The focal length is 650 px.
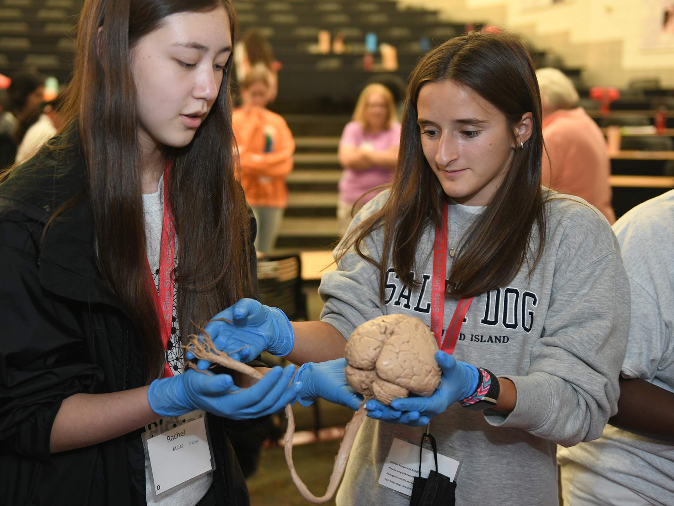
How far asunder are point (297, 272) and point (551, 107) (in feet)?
5.31

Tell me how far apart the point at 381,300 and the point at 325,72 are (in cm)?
825

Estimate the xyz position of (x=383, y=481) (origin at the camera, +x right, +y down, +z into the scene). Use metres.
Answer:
(0.10, 0.47, 1.37)

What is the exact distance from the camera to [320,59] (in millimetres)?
9929

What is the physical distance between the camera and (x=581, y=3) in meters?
11.3

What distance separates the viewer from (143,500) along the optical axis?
45.9 inches

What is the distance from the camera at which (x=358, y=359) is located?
1192 mm

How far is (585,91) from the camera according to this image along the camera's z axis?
10111 millimetres

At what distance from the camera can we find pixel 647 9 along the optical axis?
9.78 metres

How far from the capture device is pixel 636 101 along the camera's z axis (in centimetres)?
869

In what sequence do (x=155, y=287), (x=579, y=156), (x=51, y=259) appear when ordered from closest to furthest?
(x=51, y=259)
(x=155, y=287)
(x=579, y=156)

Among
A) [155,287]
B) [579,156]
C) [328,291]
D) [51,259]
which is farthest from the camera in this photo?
[579,156]

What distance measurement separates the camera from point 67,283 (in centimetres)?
105

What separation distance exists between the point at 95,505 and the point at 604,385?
0.94 meters

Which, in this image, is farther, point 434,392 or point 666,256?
point 666,256

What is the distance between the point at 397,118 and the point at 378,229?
12.2 feet

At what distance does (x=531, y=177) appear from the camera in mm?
1414

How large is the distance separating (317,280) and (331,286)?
6.86 ft

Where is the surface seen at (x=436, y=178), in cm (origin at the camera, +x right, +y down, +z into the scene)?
(22, -17, 147)

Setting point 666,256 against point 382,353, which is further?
point 666,256

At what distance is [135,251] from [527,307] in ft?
2.50

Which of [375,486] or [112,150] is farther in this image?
[375,486]

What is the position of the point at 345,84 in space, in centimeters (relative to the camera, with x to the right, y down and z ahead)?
(12, -239, 928)
